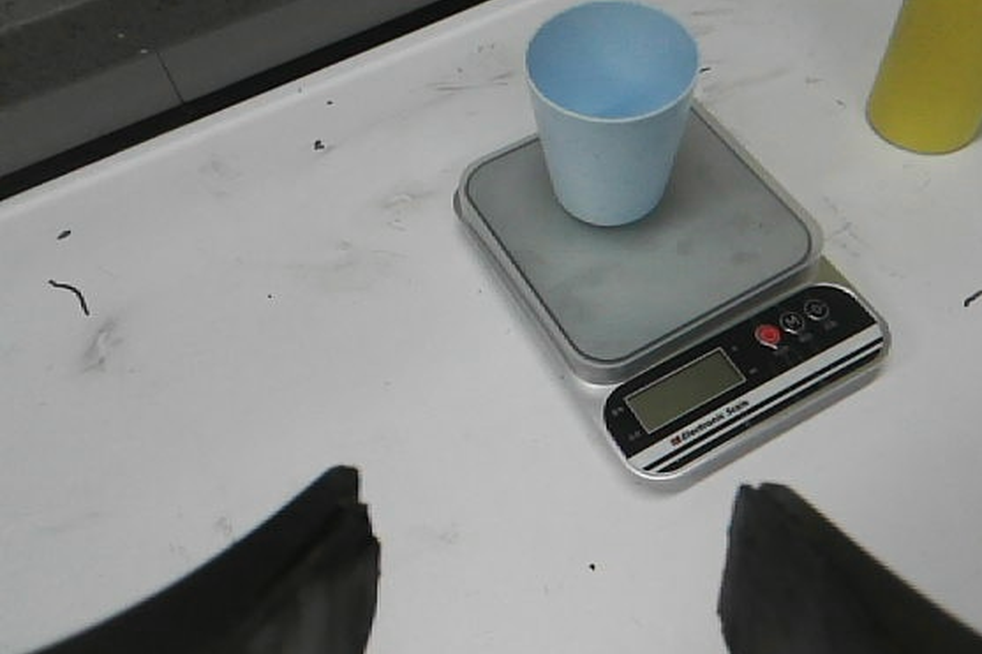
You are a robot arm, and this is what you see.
**Question:** Which way should I slide the crop box to centre the yellow bottle at (970,7), left or right?
**Answer:** right

**Question:** To fix the centring error on the yellow bottle at (970,7), should the camera be rotated left or right?
**Answer:** right

